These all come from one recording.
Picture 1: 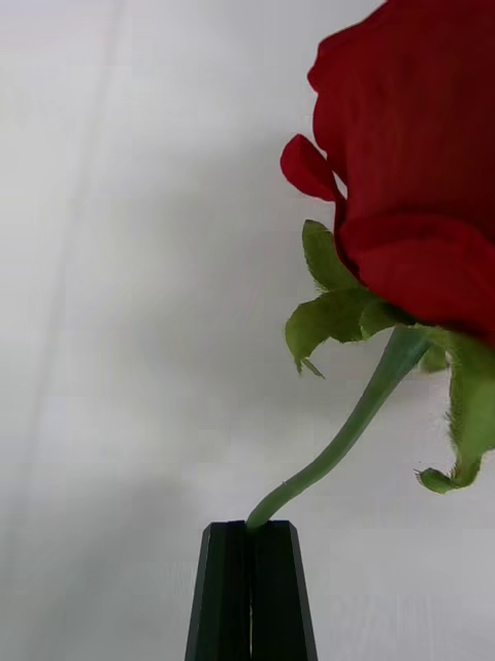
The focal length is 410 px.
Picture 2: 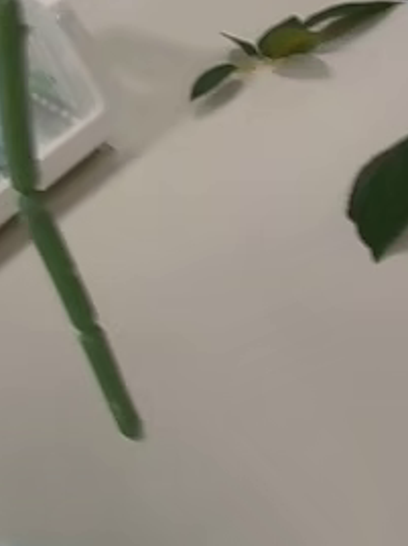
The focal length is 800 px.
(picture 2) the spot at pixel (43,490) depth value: 39.7 centimetres
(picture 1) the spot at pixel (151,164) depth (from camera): 13.2 centimetres
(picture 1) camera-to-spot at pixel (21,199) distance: 13.5 centimetres
